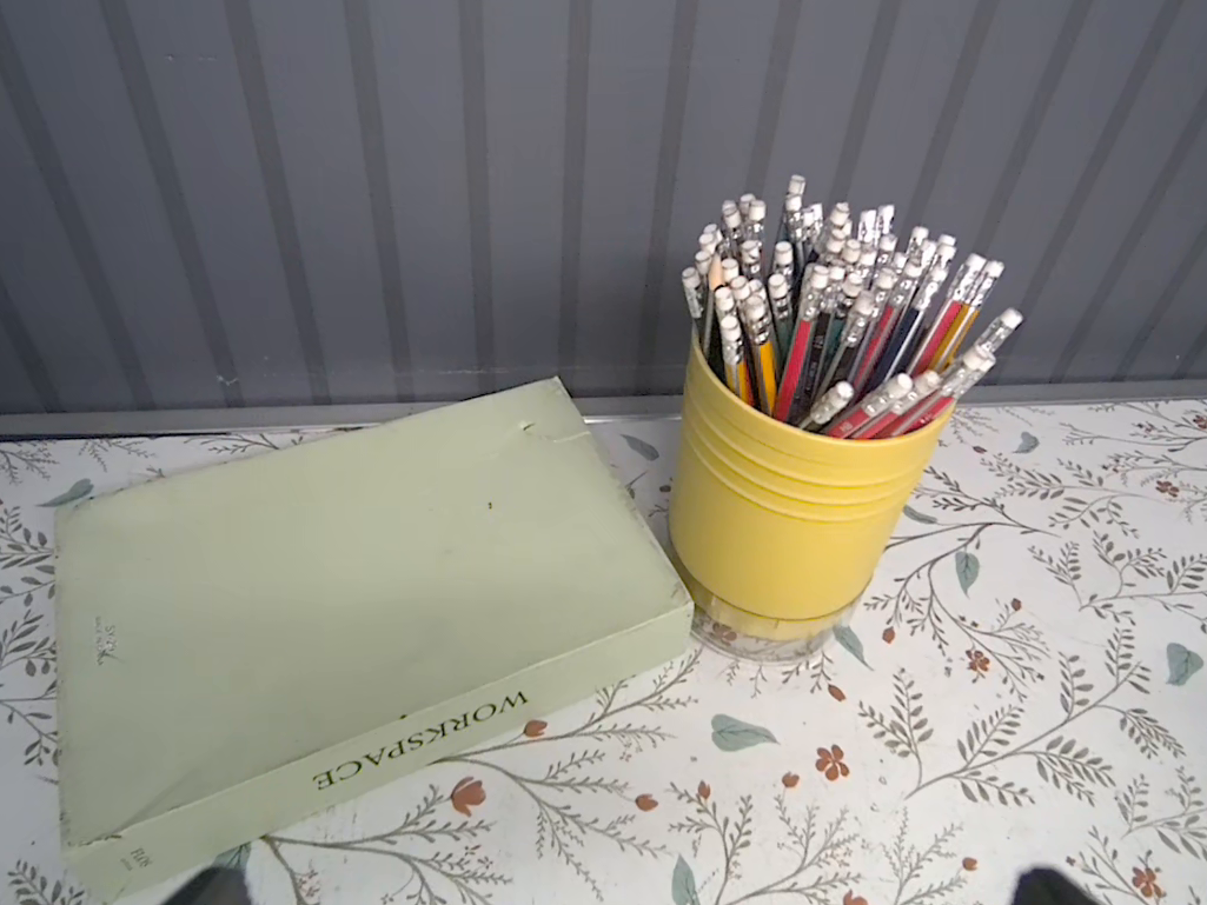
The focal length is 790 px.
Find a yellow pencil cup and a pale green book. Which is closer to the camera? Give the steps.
Yellow pencil cup: pixel (787, 500), depth ≈ 32.9 cm
Pale green book: pixel (332, 609), depth ≈ 36.9 cm
Compare the depths: 32.9 < 36.9
Closer to the camera: yellow pencil cup
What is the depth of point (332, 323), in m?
0.52
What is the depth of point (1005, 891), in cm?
34.7
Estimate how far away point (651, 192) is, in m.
0.49
